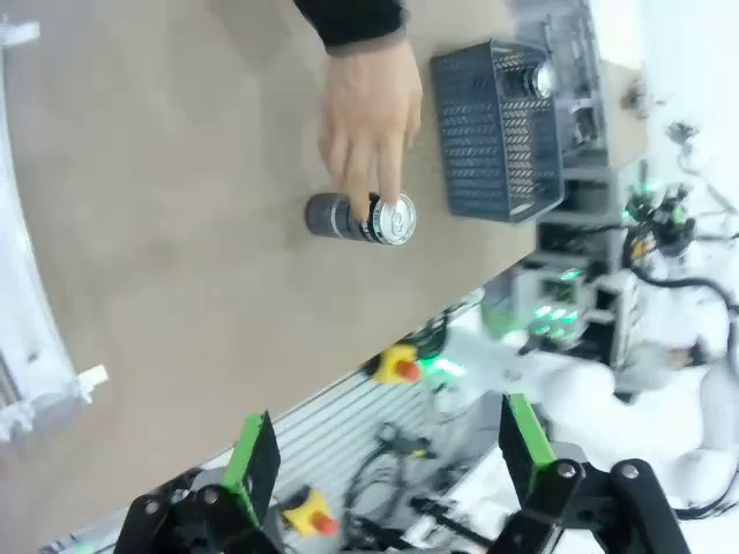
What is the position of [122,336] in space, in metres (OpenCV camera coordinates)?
(-0.266, 0.039, 0.378)

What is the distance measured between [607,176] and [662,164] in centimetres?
170.8

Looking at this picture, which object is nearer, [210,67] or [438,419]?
[210,67]

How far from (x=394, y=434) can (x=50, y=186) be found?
2.601 feet

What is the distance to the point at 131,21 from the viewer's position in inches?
12.21

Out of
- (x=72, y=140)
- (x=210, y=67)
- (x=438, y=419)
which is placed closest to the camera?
(x=72, y=140)

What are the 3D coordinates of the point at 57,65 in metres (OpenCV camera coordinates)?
(-0.312, -0.227, 0.270)

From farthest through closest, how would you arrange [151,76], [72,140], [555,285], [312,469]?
[555,285] → [312,469] → [151,76] → [72,140]

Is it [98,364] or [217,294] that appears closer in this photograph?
[98,364]

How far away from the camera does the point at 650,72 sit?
116.63 inches

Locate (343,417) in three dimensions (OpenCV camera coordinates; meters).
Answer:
(-0.070, 0.239, 0.818)

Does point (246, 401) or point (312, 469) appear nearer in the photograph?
point (246, 401)

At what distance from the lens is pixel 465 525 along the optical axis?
93.9cm

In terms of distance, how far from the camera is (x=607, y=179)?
224.0 centimetres

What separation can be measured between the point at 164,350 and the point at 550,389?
26.72 inches

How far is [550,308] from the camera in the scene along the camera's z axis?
2.945 meters

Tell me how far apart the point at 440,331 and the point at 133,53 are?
807 millimetres

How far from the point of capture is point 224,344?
1.529 ft

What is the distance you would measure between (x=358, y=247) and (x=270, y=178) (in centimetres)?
16.8

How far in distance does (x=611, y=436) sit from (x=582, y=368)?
15.1 cm

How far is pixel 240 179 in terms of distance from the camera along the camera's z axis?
444 mm

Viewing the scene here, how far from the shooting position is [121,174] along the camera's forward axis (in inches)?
13.77

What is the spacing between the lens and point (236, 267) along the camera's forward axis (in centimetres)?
46.1
